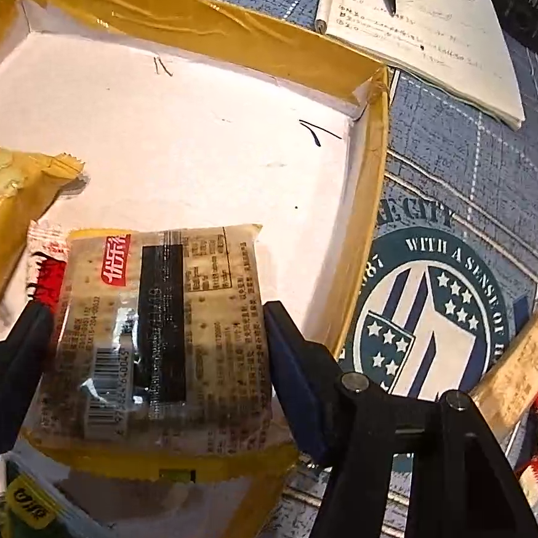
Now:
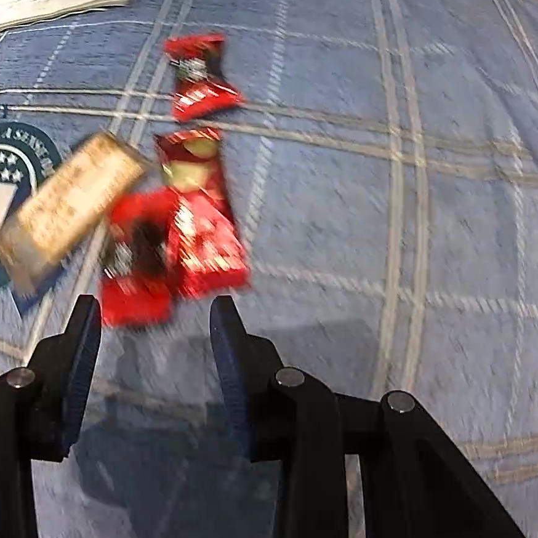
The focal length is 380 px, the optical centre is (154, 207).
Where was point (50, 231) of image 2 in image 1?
[513, 406]
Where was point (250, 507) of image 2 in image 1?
out of view
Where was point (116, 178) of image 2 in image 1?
out of view
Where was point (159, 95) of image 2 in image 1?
out of view
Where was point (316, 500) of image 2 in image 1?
on the gripper
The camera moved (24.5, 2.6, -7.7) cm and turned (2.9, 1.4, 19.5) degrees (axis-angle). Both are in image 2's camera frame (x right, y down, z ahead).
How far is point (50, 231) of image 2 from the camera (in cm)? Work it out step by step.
Match in image 1: (513, 406)
Lens distortion: too large to triangulate
Estimated depth: about 17.8 cm
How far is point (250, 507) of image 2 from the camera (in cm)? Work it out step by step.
Match in image 1: out of view, so can't triangulate
Estimated depth: about 11.4 cm
